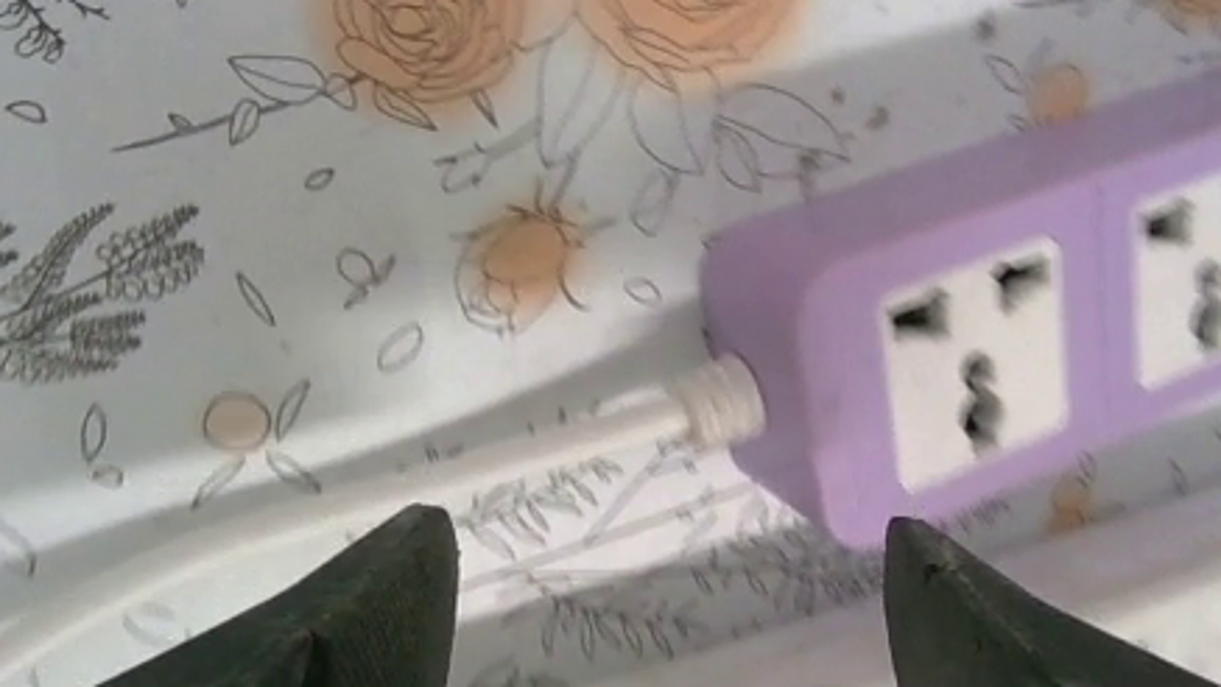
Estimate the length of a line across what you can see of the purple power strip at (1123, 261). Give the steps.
True size ~ 5.5 cm
Opposite edges: (1076, 121), (1175, 417)
Size in the image = sqrt((1175 - 1076)**2 + (417 - 121)**2) = 312 px
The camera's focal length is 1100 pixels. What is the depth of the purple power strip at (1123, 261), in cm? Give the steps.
Depth = focal length * true size / size in the image = 1100 * 5.5 / 312 = 19.4 cm
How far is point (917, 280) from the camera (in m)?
0.163
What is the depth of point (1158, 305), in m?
0.183
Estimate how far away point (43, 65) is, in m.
0.136
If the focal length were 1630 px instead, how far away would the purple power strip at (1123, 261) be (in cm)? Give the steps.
Depth = focal length * true size / size in the image = 1630 * 5.5 / 312 = 28.7 cm
